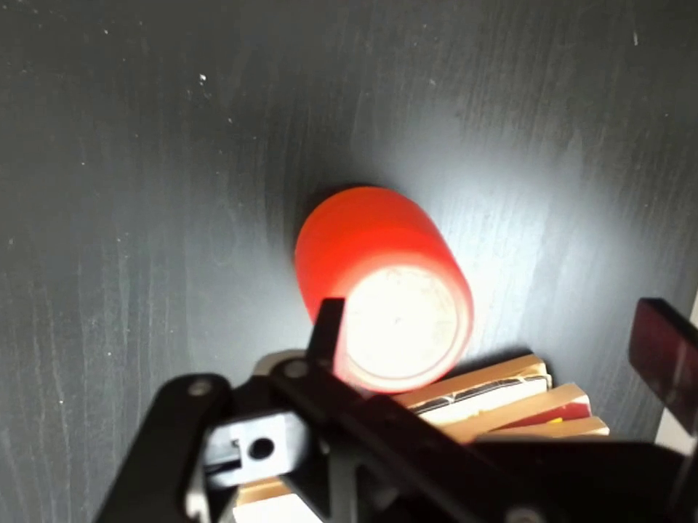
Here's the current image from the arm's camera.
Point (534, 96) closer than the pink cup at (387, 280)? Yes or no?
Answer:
No.
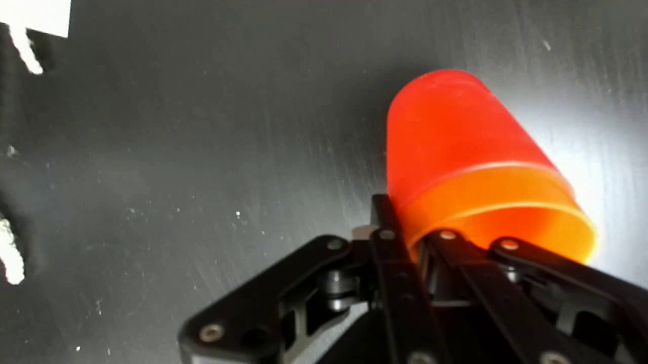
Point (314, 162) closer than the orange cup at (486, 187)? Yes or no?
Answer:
No.
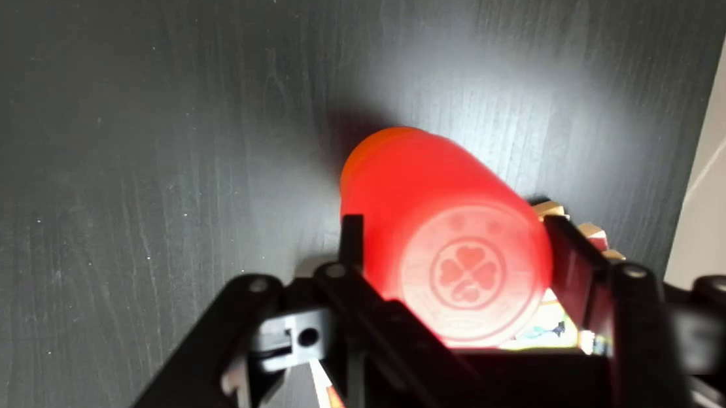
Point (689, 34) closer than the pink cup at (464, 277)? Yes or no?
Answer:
No.
